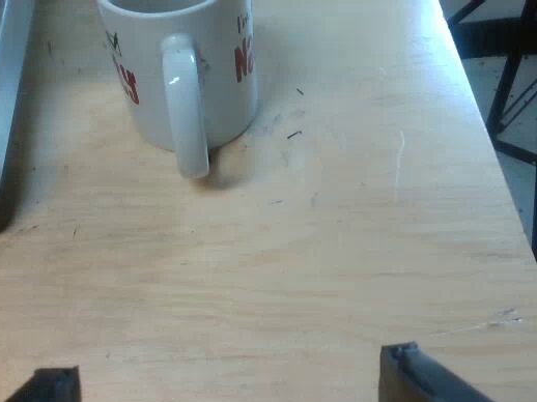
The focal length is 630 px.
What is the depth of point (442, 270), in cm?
31.4
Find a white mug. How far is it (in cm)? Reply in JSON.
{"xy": [179, 68], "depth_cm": 29.8}
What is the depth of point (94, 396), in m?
0.297
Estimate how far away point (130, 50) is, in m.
0.321
